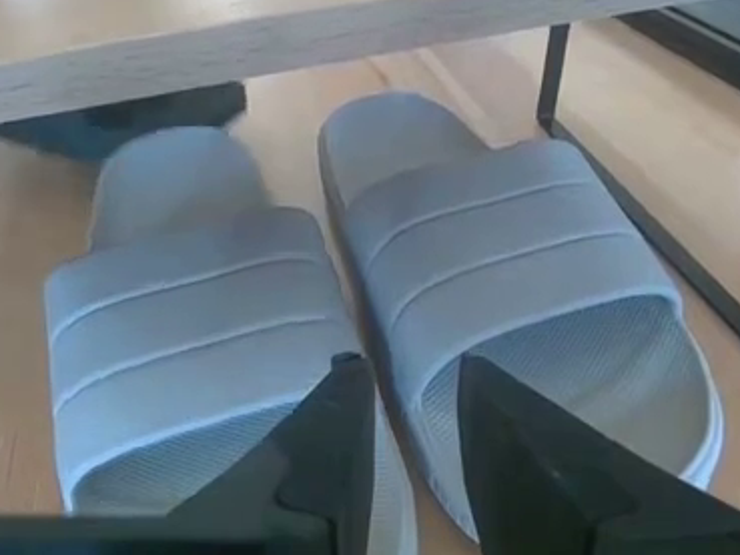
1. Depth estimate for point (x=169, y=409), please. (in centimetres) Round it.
18
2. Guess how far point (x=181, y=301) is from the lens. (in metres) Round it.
0.20
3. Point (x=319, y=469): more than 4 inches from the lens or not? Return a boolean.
False
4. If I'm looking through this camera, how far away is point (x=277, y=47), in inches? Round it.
5
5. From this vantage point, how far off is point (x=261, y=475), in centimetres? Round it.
7
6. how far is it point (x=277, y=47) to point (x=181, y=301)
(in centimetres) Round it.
10
